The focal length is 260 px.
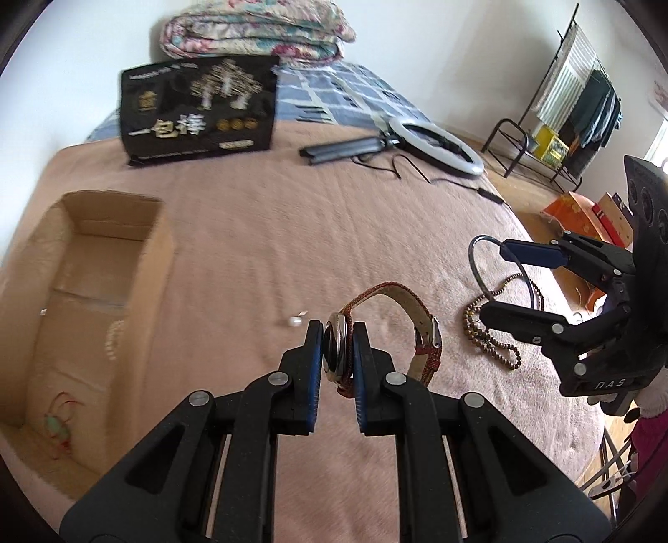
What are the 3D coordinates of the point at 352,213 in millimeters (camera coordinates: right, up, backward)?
(22, 62, -316)

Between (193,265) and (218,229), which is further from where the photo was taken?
(218,229)

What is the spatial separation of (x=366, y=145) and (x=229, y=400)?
0.422 meters

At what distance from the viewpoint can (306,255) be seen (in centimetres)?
26.1

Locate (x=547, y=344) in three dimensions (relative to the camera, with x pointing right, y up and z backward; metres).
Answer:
(0.110, -0.042, -0.095)

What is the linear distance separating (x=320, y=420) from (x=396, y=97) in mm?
1026

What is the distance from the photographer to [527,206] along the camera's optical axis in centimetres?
131.4

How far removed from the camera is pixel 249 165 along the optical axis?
12.96 inches

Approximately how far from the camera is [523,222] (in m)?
1.148

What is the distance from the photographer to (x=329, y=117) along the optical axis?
51.9 centimetres

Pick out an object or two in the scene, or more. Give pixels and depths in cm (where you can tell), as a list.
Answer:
- loose pearl (294,321): 21.4 cm
- pink blanket (259,233): 26.3 cm
- wristwatch (378,334): 22.7 cm
- cardboard box (154,250): 16.6 cm
- small green trinket (56,428)

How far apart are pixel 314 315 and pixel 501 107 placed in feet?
7.484

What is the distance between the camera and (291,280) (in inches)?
9.45

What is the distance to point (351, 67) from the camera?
1.031m

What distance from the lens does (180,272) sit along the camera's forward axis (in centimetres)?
21.3

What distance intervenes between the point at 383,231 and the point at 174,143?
311mm

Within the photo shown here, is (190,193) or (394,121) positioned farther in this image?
(394,121)
